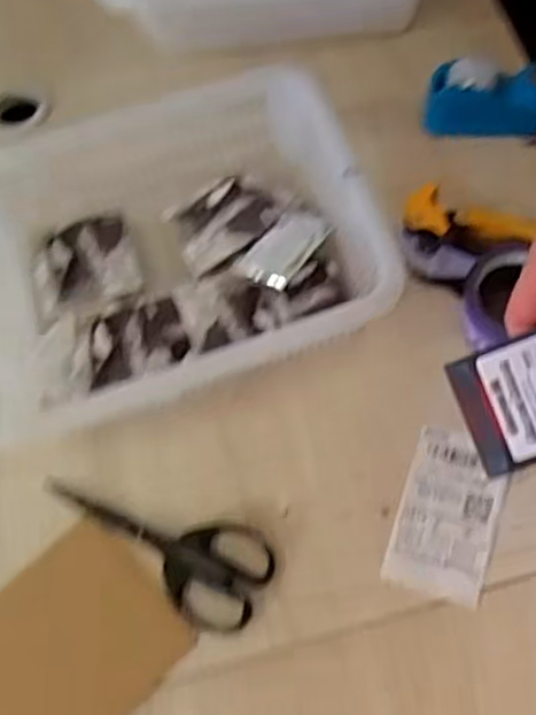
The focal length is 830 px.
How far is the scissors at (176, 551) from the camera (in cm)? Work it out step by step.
Edges: (49, 491), (269, 541)
Actual span parallel to the image plane ≈ 17.9 cm
Span in the image = sqrt((269 - 49)^2 + (541 - 491)^2) = 226 px
Distance = focal length * actual span / span in the image = 830 * 17.9 / 226 = 65.7 cm
